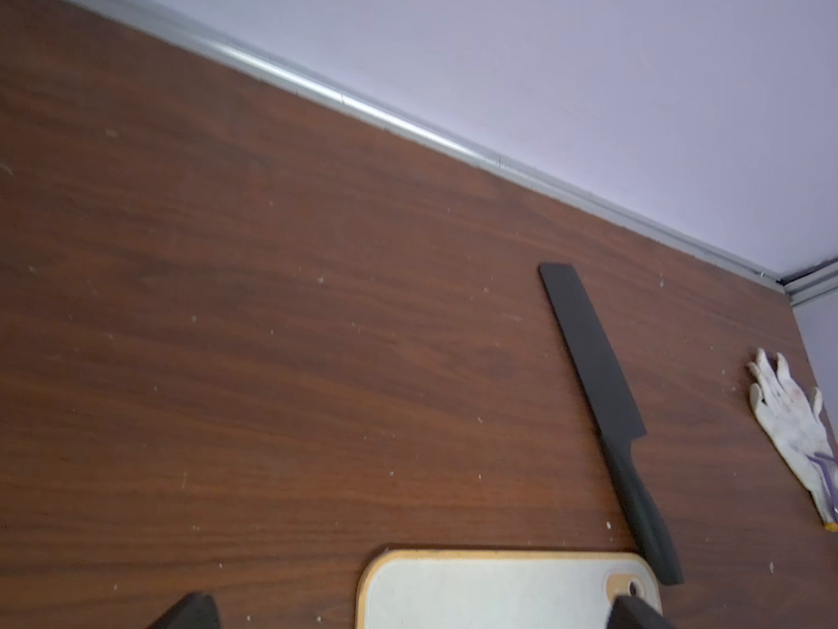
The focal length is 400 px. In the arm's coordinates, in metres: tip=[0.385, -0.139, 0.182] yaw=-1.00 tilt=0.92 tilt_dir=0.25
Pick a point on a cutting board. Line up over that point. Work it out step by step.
Cutting board: pixel (476, 625)
Spot straight below the gripper: (306, 568)
Error right in the picture ≈ 0.112 m
Error up in the picture ≈ -0.034 m
Picture right, in the arm's axes = (cos(yaw), sin(yaw)) = (cos(-1.00), sin(-1.00)) = (0.540, -0.841)
Picture up, in the arm's axes = (-sin(yaw), cos(yaw)) = (0.841, 0.540)
Move = error right × picture right + error up × picture up = 0.112 × (0.540, -0.841) + (-0.034) × (0.841, 0.540) = (0.032, -0.113) m
New position = tip + move = (0.385, -0.139) + (0.032, -0.113) = (0.417, -0.252) m
Distance to move = √(0.032² + (-0.113)²) = 0.117 m
Lined up before the move (within 0.02 m)? 0.117 ≥ 0.02, so no
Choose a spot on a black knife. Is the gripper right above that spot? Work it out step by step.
Black knife: pixel (609, 396)
Spot straight below the gripper: (306, 568)
Error right in the picture ≈ 0.263 m
Error up in the picture ≈ 0.130 m
Picture right, in the arm's axes = (cos(yaw), sin(yaw)) = (cos(-1.00), sin(-1.00)) = (0.540, -0.841)
Picture up, in the arm's axes = (-sin(yaw), cos(yaw)) = (0.841, 0.540)
Move = error right × picture right + error up × picture up = 0.263 × (0.540, -0.841) + 0.130 × (0.841, 0.540) = (0.251, -0.151) m
New position = tip + move = (0.385, -0.139) + (0.251, -0.151) = (0.636, -0.290) m
Distance to move = √(0.251² + (-0.151)²) = 0.293 m
Lined up (within 0.02 m)? 0.293 ≥ 0.02, so no
